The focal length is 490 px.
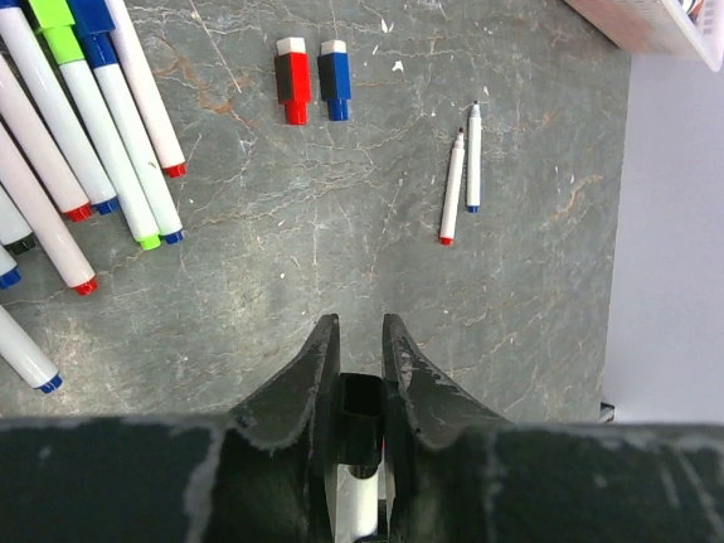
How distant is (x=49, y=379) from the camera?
17.4 cm

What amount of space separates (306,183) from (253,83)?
0.06 meters

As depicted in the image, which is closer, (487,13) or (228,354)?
(228,354)

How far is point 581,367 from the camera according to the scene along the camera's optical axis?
0.62 metres

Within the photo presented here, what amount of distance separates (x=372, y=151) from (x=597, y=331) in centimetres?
49.9

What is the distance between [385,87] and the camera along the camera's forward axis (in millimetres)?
301

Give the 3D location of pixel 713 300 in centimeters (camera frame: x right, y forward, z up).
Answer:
(47.0, 64.4, -3.9)

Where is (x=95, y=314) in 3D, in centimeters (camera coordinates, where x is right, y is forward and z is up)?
(-10.4, 19.2, -1.7)

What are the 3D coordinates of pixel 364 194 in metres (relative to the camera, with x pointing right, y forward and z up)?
(0.002, 0.296, 0.046)

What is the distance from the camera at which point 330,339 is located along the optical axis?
0.389 ft

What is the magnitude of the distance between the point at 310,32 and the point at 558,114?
335 mm

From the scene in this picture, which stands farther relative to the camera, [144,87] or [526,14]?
[526,14]

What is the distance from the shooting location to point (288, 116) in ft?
0.80

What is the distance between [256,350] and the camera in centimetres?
25.0

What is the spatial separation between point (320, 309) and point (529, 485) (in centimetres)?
25.1

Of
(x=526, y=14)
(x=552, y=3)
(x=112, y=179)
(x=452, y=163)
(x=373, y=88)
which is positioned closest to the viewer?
(x=112, y=179)

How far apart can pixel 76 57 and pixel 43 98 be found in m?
0.02

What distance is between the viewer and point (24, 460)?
33 mm

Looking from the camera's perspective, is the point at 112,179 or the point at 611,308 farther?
the point at 611,308

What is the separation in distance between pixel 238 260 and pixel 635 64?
0.70 meters

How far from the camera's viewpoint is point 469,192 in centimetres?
37.5

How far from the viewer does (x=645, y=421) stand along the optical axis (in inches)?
28.11

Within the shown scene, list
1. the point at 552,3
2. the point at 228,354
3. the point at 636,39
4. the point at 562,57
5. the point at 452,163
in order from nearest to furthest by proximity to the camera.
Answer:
1. the point at 228,354
2. the point at 452,163
3. the point at 552,3
4. the point at 562,57
5. the point at 636,39
